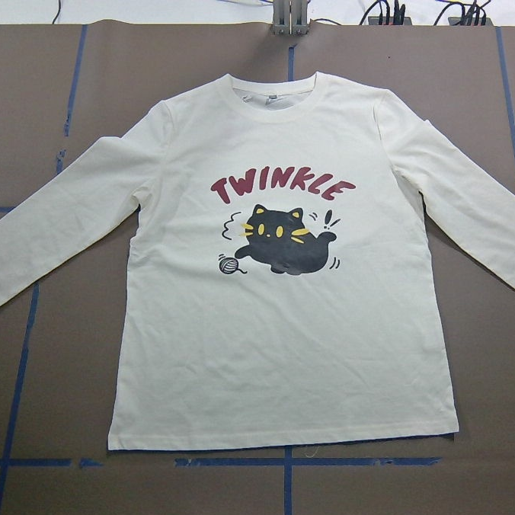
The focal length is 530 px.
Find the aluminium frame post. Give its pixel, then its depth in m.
(290, 17), 0.990 m
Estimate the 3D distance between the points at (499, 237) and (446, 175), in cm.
14.0
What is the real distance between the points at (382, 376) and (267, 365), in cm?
17.3
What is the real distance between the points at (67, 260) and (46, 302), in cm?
7.4
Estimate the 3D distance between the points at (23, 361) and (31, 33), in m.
0.648
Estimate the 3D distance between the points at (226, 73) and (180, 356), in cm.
54.0
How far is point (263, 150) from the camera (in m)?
0.939
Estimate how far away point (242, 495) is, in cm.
74.1
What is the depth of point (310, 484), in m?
0.750
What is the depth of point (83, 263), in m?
0.860
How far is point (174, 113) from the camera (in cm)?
95.6
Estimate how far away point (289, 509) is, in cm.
73.6
